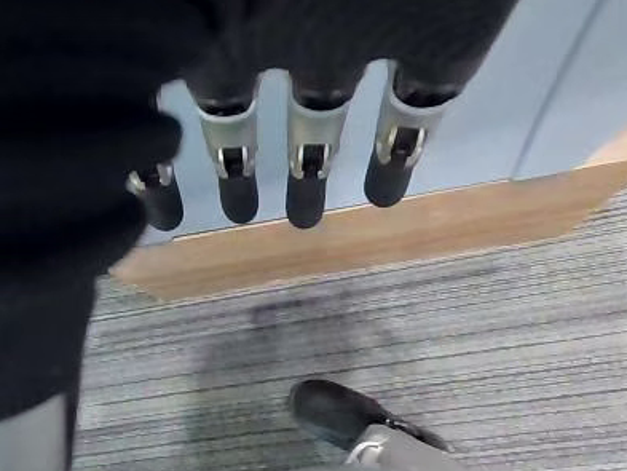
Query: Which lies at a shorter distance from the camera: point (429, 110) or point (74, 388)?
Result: Point (74, 388).
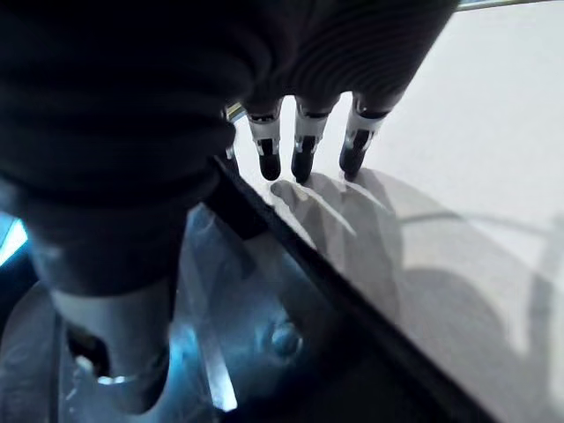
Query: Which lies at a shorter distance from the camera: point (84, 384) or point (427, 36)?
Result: Point (427, 36).
